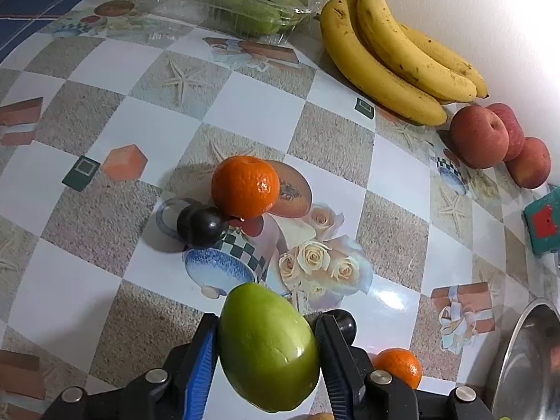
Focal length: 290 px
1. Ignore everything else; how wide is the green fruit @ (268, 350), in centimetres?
about 3.5 cm
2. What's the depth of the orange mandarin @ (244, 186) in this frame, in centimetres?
about 15.6 cm
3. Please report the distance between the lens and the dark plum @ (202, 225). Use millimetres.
about 153 mm
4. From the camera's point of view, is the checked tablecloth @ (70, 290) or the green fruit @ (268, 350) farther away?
the checked tablecloth
